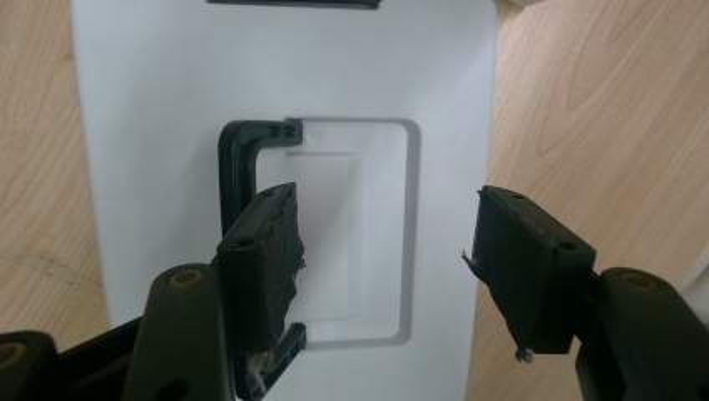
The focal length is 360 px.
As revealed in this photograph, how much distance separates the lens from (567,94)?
0.19 meters

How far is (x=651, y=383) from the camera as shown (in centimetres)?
5.0

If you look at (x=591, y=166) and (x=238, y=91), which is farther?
(x=591, y=166)

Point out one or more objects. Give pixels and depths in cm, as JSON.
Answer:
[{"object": "bin lid", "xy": [168, 126], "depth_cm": 15.2}]

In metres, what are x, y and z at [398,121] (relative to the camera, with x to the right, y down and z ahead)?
(0.020, -0.036, 0.162)

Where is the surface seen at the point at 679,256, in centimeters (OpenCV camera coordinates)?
(19.6, 3.3, 21.7)

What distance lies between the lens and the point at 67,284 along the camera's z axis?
0.19m

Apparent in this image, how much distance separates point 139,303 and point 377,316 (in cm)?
11.3

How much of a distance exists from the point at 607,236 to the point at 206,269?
22.4 cm

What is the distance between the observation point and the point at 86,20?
0.460 ft

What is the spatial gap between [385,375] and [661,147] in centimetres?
19.8

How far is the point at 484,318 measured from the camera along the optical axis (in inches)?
8.38

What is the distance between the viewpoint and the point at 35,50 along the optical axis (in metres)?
0.16

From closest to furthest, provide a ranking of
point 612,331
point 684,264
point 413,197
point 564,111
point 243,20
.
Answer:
point 612,331 < point 243,20 < point 413,197 < point 564,111 < point 684,264

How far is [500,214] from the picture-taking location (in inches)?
3.62

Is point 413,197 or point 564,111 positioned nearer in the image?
point 413,197

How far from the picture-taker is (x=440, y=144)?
0.17 meters

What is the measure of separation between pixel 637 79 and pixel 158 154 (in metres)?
0.24
